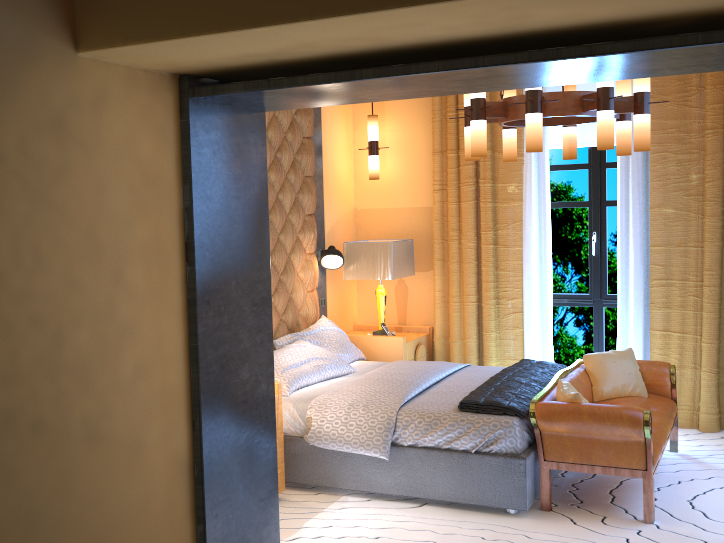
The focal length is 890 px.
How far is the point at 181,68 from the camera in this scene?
3.18 metres

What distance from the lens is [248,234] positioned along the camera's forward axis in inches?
146

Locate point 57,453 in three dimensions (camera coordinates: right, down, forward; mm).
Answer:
(-954, 570, 2736)

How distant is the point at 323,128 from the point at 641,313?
2.84m

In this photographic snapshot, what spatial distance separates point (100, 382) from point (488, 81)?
66.7 inches

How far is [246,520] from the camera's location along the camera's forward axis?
370 cm

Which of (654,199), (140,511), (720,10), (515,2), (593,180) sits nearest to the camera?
(515,2)

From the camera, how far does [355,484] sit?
5.13 metres

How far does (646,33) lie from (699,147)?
3902 millimetres

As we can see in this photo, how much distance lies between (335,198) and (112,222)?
4.46 m

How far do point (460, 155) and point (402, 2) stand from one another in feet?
15.7

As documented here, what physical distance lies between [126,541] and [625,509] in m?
2.92

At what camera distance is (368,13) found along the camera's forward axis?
2413 millimetres

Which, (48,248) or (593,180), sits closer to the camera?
(48,248)

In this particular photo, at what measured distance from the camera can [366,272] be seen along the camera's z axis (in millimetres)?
6953

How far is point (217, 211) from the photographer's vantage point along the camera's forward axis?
138 inches

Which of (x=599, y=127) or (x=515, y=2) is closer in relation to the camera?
(x=515, y=2)

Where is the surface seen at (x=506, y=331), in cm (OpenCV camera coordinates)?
(115, 48, 711)

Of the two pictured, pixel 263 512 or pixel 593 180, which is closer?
pixel 263 512

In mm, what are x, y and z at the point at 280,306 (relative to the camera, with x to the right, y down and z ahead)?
(-585, 251, 6331)

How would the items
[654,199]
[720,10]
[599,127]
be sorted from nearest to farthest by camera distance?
1. [720,10]
2. [599,127]
3. [654,199]

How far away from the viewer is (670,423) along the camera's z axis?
5393mm

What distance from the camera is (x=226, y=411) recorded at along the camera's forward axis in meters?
3.56
